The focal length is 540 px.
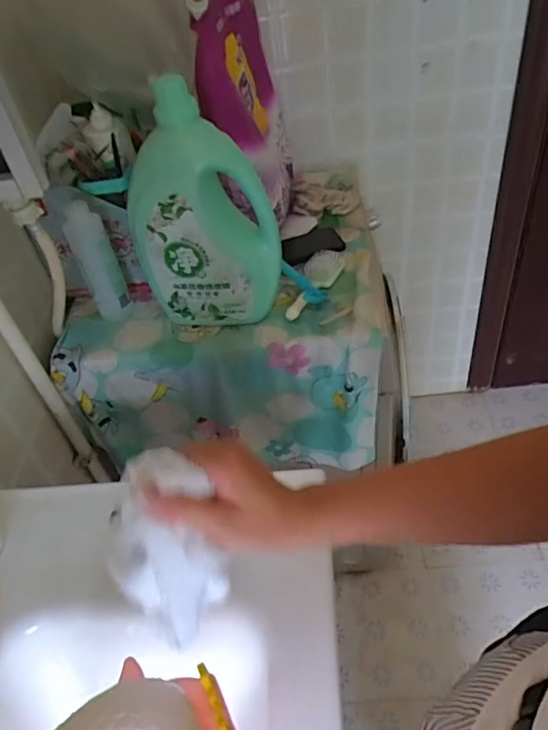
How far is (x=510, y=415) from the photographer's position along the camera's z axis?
1825 millimetres

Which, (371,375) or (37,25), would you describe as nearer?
(371,375)

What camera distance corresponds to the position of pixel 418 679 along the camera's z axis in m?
1.270

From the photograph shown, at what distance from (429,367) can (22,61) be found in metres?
1.369

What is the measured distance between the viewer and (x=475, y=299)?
157.7cm

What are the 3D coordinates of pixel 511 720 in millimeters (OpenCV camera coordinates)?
(142, 212, 323)

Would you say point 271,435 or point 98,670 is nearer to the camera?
point 98,670

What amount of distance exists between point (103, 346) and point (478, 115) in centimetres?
91.7

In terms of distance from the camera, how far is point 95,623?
56.7 centimetres

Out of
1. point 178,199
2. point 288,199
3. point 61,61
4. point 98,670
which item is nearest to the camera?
point 98,670

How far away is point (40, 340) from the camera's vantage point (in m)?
0.953

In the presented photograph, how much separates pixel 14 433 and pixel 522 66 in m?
1.173

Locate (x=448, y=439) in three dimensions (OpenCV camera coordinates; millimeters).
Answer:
(593, 254, 1840)

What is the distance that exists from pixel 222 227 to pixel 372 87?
0.619 m

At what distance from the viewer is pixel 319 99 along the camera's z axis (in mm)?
1153

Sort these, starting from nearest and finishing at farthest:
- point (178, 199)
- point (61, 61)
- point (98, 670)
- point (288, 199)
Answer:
point (98, 670)
point (178, 199)
point (61, 61)
point (288, 199)

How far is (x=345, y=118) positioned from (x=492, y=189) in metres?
0.404

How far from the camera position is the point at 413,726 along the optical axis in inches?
47.89

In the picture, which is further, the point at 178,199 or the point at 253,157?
the point at 253,157

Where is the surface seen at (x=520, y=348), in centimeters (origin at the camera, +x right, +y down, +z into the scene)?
(76.8, -5.3, 168.5)

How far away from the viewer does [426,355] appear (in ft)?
5.629

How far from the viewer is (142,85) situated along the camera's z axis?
82.6cm

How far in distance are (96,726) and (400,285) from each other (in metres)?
1.344
